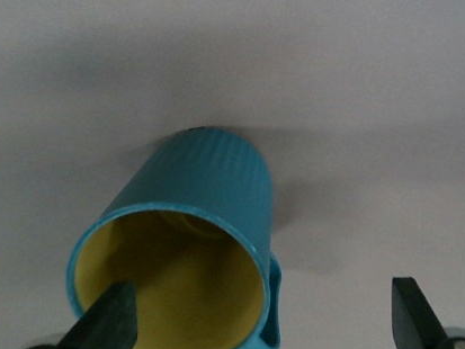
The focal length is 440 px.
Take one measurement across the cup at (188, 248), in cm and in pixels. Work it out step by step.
Actual size: about 7.6 cm
Opposite edges: (70, 254), (269, 244)
Size in pixels = sqrt((269 - 70)^2 + (254 - 244)^2) = 199 px
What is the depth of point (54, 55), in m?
0.234
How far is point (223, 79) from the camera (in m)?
0.239
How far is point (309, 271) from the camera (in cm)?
27.9
